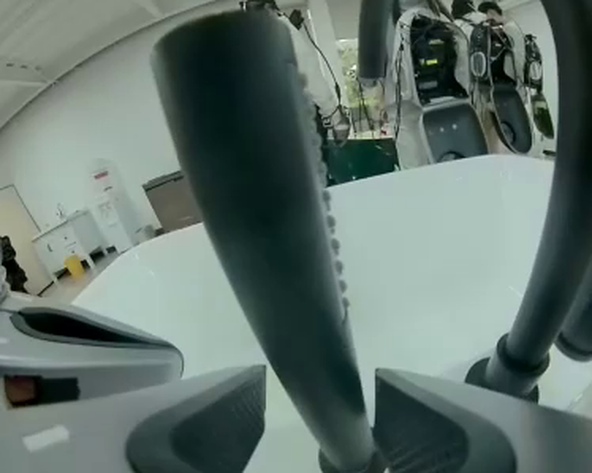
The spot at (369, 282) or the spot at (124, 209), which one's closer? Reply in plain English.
Comparing how far the spot at (124, 209) and the spot at (369, 282) are from the camera, the nearer is the spot at (369, 282).
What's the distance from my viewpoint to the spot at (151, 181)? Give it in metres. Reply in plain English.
From where the picture was taken, the spot at (151, 181) is about 2.47 metres away.
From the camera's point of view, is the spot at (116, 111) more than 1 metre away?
yes
